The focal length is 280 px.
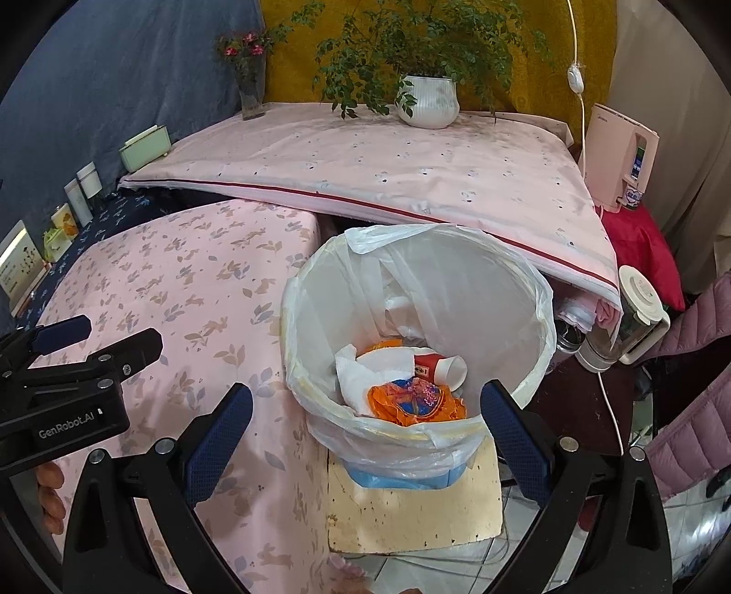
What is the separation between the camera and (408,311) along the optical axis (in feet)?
1.313

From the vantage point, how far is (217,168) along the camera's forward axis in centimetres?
44.6

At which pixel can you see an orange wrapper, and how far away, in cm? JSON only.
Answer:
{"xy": [410, 402], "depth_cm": 30.8}

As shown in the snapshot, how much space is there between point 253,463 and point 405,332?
30.9 cm

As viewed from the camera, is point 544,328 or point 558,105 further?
point 558,105

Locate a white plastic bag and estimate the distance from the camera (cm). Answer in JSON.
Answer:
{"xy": [539, 292], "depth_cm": 23.9}

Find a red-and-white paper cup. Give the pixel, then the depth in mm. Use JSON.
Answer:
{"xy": [438, 366], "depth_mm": 361}

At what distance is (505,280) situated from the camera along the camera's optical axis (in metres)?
0.283

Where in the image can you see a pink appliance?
[621, 155]

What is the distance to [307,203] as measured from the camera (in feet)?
1.239

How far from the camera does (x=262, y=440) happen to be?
18.1cm

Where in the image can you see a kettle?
(639, 315)

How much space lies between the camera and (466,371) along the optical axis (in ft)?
1.241

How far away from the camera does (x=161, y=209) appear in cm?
66.6

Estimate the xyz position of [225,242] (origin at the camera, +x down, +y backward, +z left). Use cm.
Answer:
(-8.9, -35.1, 19.6)

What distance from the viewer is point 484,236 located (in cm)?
28.5

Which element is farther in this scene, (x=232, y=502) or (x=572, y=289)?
(x=572, y=289)

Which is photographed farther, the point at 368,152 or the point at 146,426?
the point at 368,152

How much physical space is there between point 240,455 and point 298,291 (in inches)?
6.07

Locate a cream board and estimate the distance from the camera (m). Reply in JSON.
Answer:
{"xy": [410, 498], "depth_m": 0.340}

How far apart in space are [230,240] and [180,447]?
13.64 inches

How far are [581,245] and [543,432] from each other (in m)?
0.295

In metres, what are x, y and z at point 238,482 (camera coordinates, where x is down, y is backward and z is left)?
(0.125, -0.159, 0.093)
